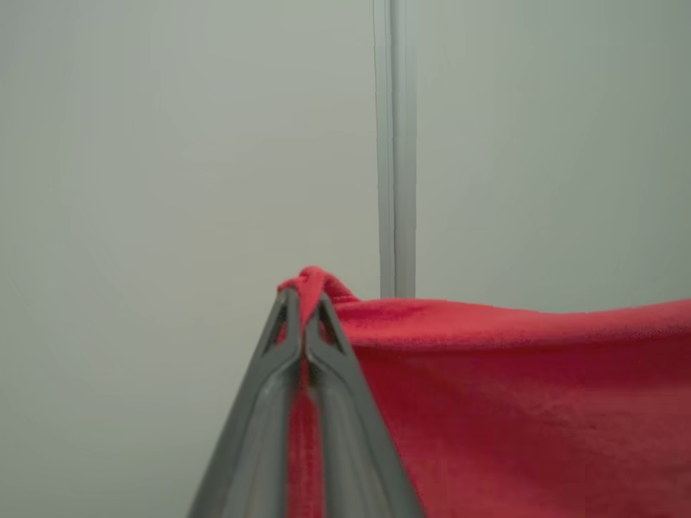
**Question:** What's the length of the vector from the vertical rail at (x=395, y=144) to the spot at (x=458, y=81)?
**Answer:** 5.3 inches

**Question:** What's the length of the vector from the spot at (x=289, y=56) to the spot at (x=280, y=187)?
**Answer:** 6.9 inches

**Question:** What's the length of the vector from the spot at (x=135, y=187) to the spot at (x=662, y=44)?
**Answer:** 34.3 inches

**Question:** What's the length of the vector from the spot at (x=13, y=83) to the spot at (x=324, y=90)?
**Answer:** 14.7 inches

